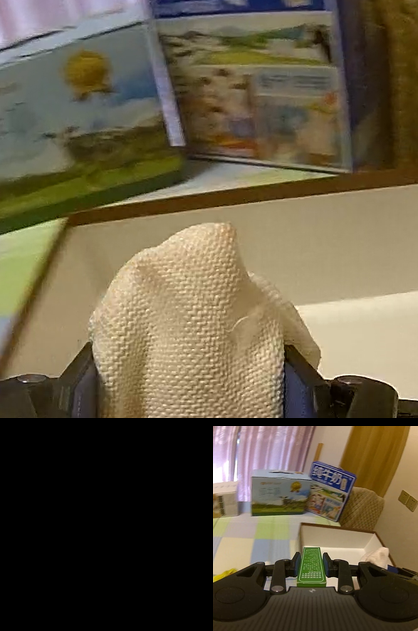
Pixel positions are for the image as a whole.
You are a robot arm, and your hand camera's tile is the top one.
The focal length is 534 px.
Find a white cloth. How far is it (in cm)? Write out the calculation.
Pixel: (192, 377)
Edges: (94, 359), (283, 365)
Span in the image = √((283 - 94)² + (365 - 359)²) = 189 px
Physical span ≈ 4.4 cm
Depth = focal length × physical span / span in the image = 534 × 4.4 / 189 = 12.4 cm
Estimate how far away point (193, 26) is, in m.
0.556
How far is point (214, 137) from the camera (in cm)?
63.6
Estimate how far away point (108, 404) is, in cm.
11.8
